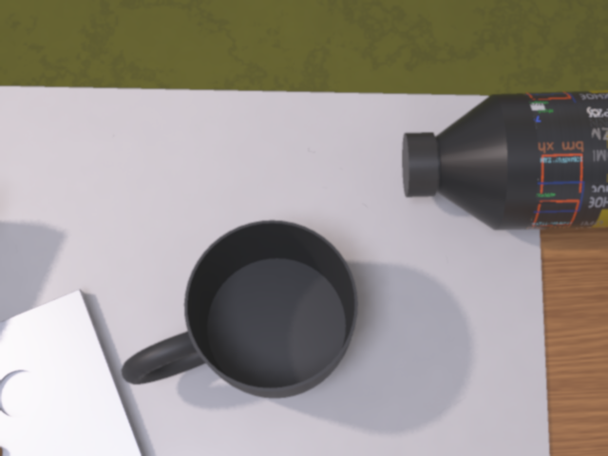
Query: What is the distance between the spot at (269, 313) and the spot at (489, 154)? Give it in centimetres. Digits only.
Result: 12.5
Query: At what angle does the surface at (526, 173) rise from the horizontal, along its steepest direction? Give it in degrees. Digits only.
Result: 30
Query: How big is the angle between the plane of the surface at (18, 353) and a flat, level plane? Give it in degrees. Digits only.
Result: 0
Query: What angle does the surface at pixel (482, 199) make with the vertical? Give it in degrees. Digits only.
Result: 23
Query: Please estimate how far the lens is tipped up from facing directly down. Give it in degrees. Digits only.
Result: 16
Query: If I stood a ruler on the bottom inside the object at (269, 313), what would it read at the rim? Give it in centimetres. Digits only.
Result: 5.3
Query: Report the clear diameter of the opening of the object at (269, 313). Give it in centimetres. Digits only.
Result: 6.9
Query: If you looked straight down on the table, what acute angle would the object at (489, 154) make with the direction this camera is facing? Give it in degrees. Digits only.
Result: 89
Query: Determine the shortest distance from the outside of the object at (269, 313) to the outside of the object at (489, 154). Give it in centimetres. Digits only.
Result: 4.7
